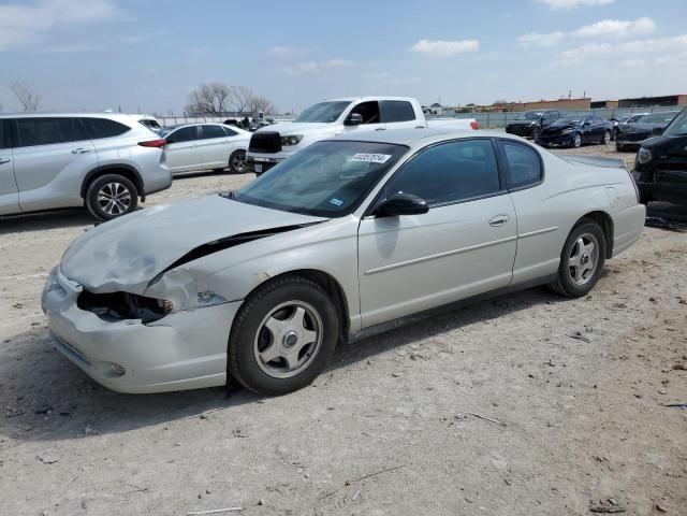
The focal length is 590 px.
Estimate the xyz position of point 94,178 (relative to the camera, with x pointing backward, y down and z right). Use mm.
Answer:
(-8844, -1189, -3745)

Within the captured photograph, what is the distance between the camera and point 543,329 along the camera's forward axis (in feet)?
15.1

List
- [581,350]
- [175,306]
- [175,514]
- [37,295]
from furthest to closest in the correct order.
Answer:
[37,295], [581,350], [175,306], [175,514]

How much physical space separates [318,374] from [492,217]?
1783 millimetres

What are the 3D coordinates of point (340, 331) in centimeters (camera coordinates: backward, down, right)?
(-383, 48, -2)

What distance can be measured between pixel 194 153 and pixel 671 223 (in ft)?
36.6

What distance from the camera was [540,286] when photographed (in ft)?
17.8

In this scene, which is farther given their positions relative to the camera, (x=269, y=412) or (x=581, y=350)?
(x=581, y=350)

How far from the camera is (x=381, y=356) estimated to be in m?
4.14

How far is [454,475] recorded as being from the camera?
277 centimetres

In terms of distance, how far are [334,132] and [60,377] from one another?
8667mm

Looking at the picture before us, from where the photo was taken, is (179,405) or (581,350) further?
(581,350)

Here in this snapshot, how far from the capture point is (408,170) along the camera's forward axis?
4078 mm

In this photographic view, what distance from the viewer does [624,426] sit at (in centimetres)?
319

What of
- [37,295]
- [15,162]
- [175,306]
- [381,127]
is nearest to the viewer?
[175,306]

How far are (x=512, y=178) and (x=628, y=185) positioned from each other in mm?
1600

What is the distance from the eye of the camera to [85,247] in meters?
3.86

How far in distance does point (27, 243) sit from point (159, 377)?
5747 mm

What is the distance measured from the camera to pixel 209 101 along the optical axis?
75375 mm

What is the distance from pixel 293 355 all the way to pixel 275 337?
0.60 ft

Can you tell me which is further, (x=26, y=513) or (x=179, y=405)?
(x=179, y=405)

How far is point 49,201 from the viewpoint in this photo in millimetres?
8508

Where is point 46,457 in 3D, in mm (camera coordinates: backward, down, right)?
(-2979, 1011, -1506)
